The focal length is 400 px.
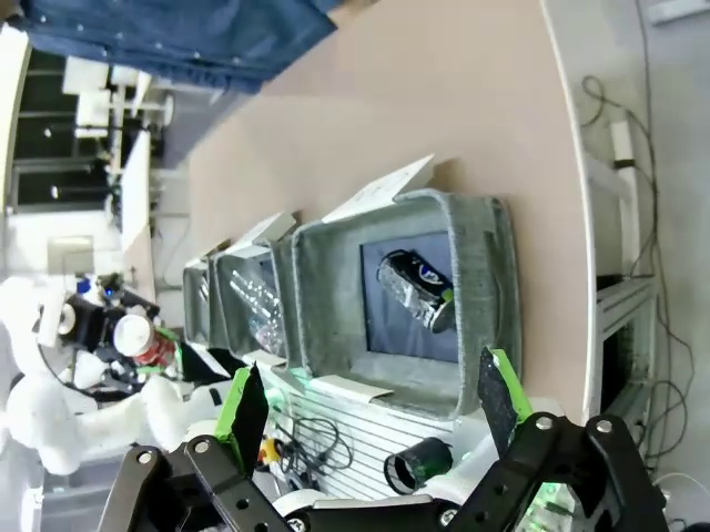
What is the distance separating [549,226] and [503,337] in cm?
11.4

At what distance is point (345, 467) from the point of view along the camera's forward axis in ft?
2.495

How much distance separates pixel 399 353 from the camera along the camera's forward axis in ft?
1.691

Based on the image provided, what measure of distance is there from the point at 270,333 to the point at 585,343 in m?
0.561

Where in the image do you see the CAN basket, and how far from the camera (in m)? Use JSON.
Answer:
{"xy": [499, 278], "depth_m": 0.359}

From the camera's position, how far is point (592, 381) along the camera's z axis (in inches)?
12.44

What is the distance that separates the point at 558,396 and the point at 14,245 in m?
5.687

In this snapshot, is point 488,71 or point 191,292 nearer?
point 488,71

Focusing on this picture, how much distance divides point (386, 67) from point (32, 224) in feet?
17.613

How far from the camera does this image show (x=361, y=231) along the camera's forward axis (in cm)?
53.0

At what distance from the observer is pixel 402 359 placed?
0.511m

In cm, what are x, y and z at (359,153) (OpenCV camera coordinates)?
(1.8, -19.4, 61.0)

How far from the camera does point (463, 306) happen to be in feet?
1.093

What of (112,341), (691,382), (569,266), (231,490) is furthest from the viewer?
(691,382)

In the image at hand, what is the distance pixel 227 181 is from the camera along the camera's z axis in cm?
108.9

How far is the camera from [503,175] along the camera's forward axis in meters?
0.387

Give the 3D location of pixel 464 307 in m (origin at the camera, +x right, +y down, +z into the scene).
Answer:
(0.098, 0.025, 0.334)

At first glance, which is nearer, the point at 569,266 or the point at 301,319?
the point at 569,266
